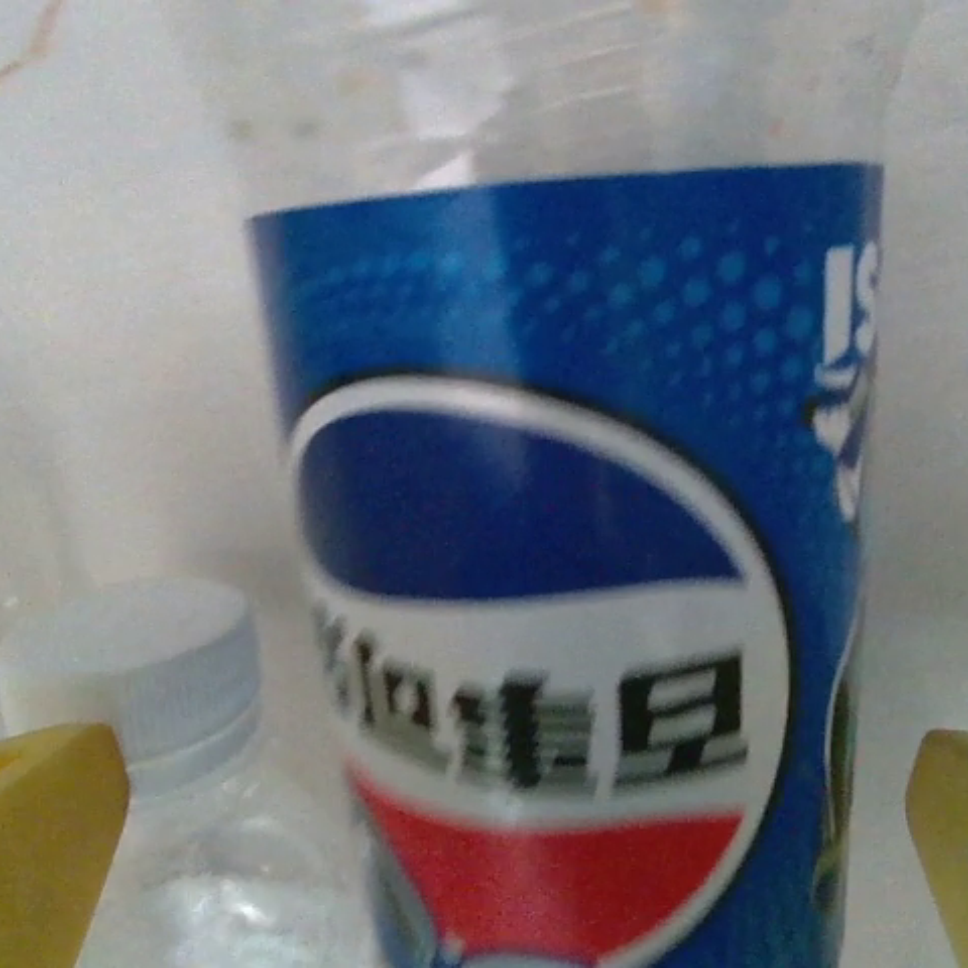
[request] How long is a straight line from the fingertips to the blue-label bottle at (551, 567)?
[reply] 4.7 cm.
